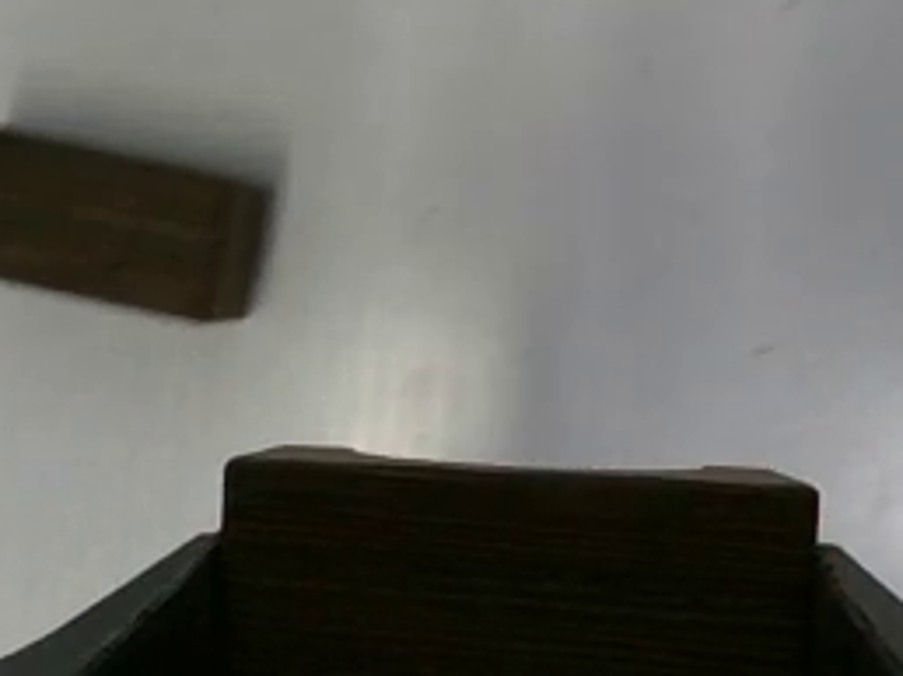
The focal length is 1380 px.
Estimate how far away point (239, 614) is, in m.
0.136
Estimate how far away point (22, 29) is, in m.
0.289
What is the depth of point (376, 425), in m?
0.295
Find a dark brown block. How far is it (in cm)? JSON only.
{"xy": [22, 208], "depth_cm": 26.3}
